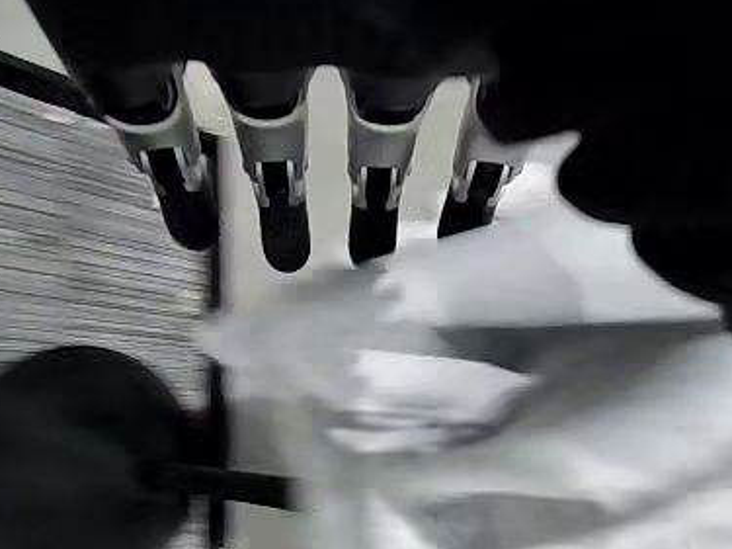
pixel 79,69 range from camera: 9.4 centimetres.
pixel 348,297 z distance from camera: 19.8 centimetres.
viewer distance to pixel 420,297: 19.3 centimetres.
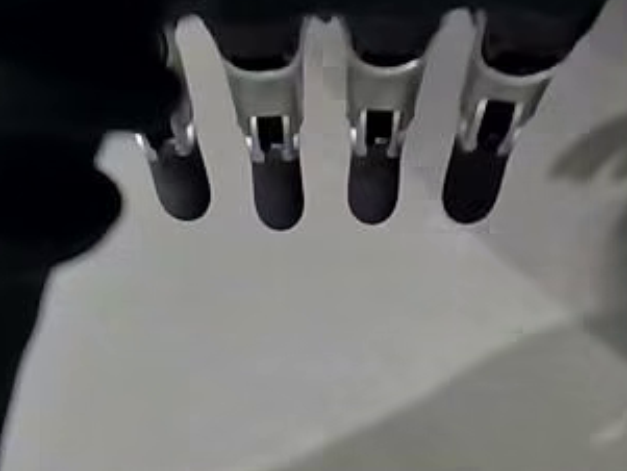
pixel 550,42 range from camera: 12.7 centimetres.
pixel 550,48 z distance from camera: 13.2 centimetres.
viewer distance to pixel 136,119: 6.4 centimetres.
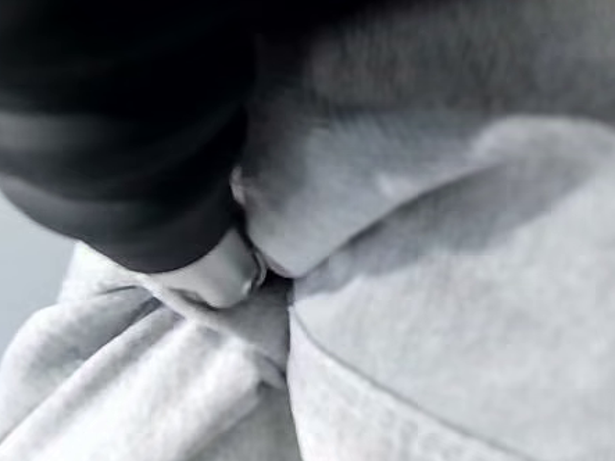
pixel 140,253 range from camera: 7.6 centimetres.
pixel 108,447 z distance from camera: 9.8 centimetres.
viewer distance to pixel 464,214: 7.4 centimetres.
